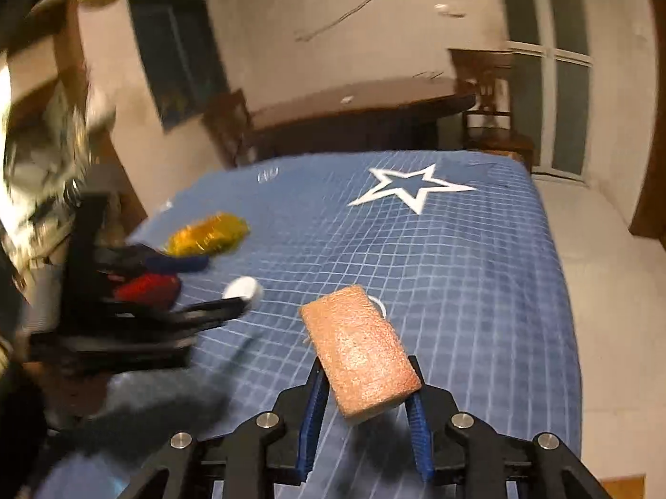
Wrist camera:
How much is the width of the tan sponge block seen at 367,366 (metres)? 0.029
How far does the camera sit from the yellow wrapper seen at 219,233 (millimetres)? 307
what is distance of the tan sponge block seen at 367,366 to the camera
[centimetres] 9.7
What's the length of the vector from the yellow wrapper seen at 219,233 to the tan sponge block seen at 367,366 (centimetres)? 28.6
